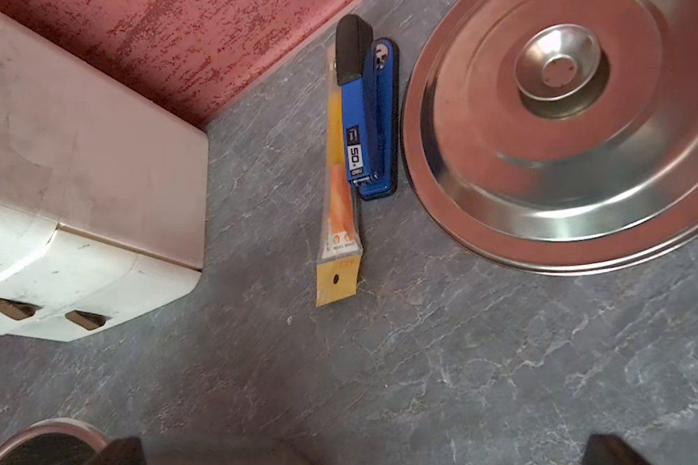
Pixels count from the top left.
Q1. Which is closer to where the photo was taken from, the blue stapler at pixel <366, 60> or the round steel lid at pixel <610, 75>?
(a) the blue stapler
(b) the round steel lid
A1. b

Q2. Please estimate how far the blue stapler at pixel <366, 60> lies from the round steel lid at pixel <610, 75>.
(a) 7 inches
(b) 33 inches
(c) 16 inches
(d) 71 inches
A2. a

Q3. Determine the length of the blue stapler at pixel <366, 60>.
(a) 6 inches
(b) 3 inches
A3. a

